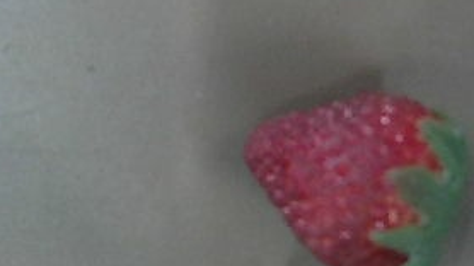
Before the grasp: does the strawberry near (360,171) fit within a 2 cm grip aperture?
No
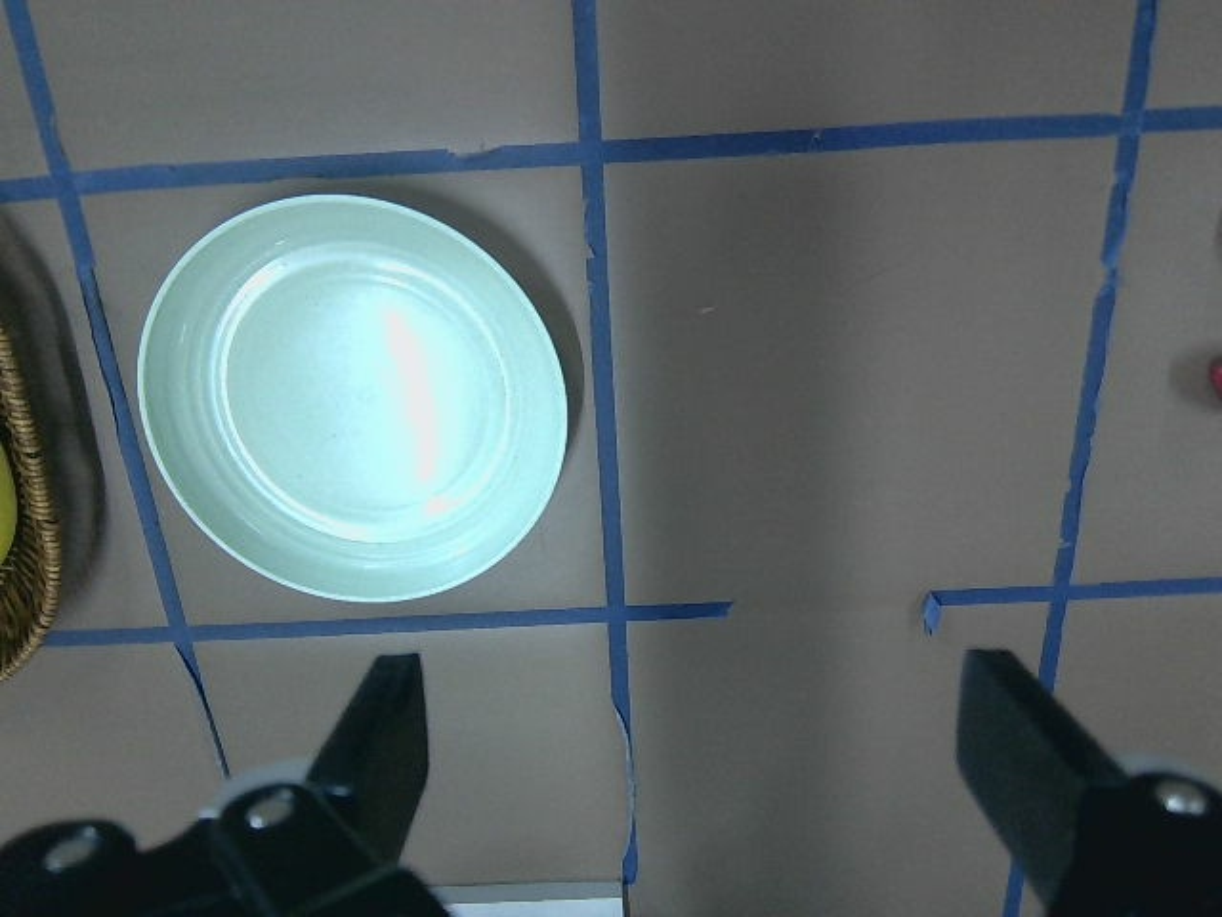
Before the grasp: does the plate near (354,415) fit within a 9 cm grip aperture?
No
